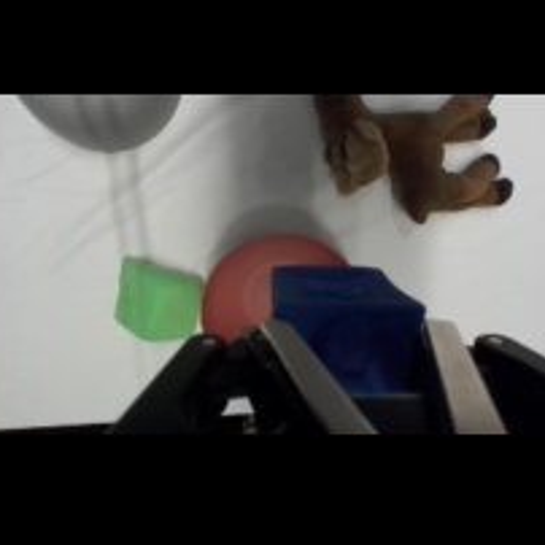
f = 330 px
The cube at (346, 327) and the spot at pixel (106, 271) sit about 0.354 m from each other.
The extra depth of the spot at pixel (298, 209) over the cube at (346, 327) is 0.264 m.
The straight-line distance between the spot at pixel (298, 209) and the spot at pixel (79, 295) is 0.286 m.
